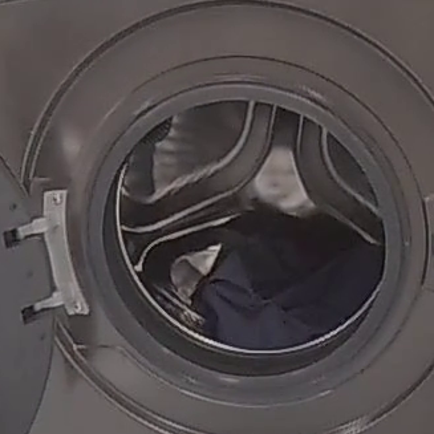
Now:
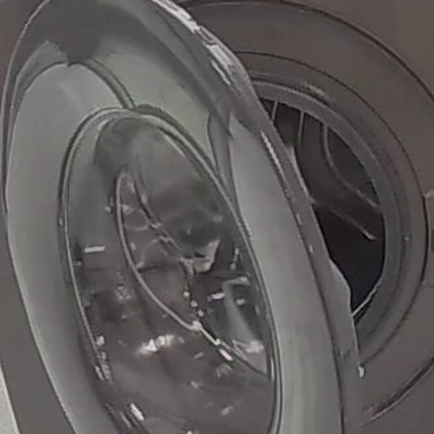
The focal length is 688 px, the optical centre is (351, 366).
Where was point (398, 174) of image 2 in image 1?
[398, 178]
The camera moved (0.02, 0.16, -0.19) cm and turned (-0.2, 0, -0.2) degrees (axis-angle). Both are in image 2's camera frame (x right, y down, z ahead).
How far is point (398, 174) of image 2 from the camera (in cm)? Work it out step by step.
Same point in image 1: (398, 178)
Lens distortion: too large to triangulate
Depth ~ 62.0 cm
